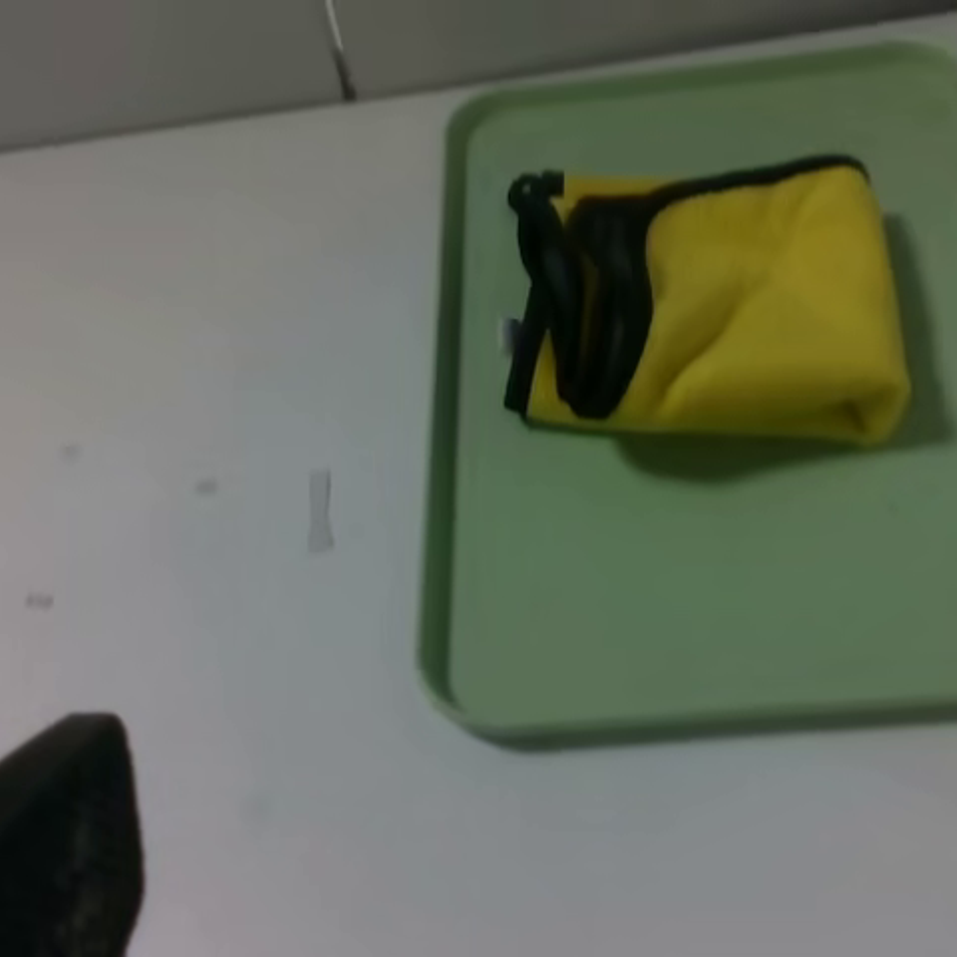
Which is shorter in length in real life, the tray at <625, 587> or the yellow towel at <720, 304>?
yellow towel
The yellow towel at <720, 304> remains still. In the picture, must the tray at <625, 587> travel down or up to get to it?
up
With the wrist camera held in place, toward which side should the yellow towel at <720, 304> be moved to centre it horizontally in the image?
left
